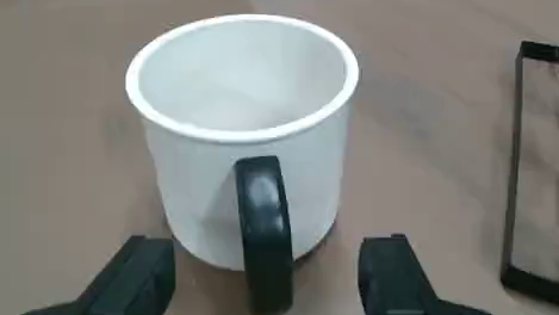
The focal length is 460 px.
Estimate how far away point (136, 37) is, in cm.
39.3
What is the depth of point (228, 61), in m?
0.236
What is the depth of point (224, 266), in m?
0.201
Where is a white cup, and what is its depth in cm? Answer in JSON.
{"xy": [241, 98], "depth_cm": 24.9}
